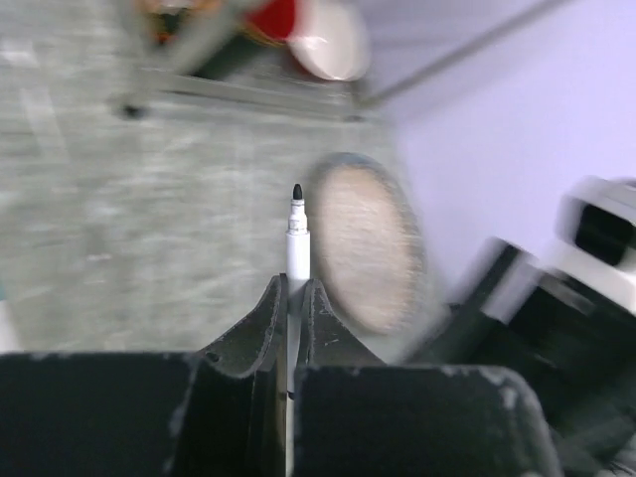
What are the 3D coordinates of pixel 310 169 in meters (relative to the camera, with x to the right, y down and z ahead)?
(-0.008, -0.098, 0.535)

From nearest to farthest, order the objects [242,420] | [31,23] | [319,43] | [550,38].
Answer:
1. [242,420]
2. [31,23]
3. [319,43]
4. [550,38]

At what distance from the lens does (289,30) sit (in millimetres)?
345

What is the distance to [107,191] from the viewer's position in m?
0.315

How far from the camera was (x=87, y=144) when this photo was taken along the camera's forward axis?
12.25 inches

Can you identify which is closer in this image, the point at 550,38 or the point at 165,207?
the point at 165,207

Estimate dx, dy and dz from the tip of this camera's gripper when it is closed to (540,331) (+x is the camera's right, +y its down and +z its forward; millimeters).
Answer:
(141, 37, 84)

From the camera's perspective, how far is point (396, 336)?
604 millimetres

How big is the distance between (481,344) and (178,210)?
27.7 cm

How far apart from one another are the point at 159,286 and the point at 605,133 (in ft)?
2.228

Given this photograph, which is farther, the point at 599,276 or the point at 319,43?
the point at 319,43

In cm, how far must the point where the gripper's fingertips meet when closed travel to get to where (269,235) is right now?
30.1

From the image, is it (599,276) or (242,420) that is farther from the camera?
(599,276)

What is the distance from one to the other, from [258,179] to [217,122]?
3.02 inches

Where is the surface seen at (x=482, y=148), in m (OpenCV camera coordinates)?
(0.305, -0.170, 0.712)

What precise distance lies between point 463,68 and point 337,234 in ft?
1.386

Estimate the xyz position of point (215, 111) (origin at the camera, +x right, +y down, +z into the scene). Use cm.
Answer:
(-11.1, -14.2, 42.5)

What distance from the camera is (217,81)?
0.388 meters

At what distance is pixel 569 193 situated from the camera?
0.647 m

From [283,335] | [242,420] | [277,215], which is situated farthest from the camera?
[277,215]

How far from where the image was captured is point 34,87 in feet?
0.954

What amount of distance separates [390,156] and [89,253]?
0.571 metres

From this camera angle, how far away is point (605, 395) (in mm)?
196

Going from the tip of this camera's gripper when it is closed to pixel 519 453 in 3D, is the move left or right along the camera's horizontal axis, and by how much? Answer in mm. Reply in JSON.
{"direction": "right", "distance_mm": 21}

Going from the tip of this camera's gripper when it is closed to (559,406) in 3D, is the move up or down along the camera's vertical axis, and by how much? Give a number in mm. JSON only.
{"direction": "down", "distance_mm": 70}

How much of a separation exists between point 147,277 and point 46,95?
16.0 cm

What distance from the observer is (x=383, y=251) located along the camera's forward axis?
617 mm
